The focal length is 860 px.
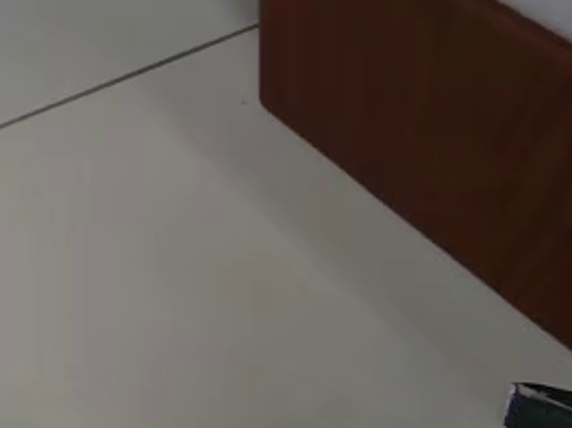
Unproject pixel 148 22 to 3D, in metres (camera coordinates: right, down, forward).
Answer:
(-0.035, -0.048, 0.224)

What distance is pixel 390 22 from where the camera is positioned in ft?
0.540

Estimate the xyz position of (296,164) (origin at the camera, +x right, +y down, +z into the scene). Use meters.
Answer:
(0.002, -0.011, 0.193)

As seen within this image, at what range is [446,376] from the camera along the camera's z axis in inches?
6.23

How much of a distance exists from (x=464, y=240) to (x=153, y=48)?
3.61 inches

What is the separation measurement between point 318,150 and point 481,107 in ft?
0.157

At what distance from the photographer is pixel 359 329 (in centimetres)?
16.5

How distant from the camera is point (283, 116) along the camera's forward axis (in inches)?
7.95

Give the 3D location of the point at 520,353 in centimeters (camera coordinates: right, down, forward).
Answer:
(4.2, 2.5, 16.2)

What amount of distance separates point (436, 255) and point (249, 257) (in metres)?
0.037

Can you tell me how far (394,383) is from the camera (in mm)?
157

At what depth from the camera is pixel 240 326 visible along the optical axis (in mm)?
164

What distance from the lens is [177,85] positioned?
209 millimetres

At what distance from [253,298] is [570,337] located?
58mm

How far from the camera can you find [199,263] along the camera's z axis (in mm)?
174

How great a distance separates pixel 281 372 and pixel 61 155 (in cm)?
7.5

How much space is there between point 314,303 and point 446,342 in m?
0.025

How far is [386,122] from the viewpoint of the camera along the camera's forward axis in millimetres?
178
